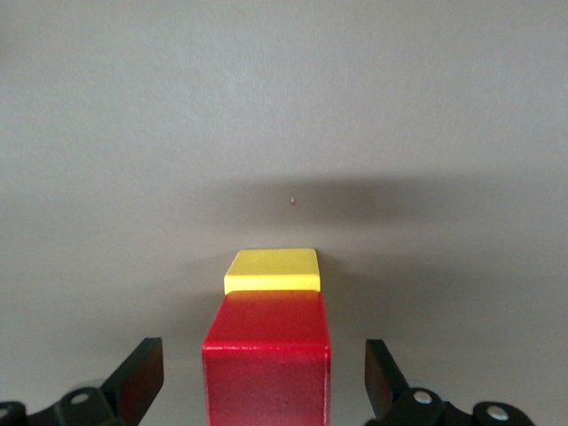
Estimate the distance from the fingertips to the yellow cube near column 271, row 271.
4.0 centimetres.

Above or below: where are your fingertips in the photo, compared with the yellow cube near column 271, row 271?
Below.

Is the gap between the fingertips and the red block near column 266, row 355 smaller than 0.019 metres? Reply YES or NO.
NO.

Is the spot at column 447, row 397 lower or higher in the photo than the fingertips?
Lower.

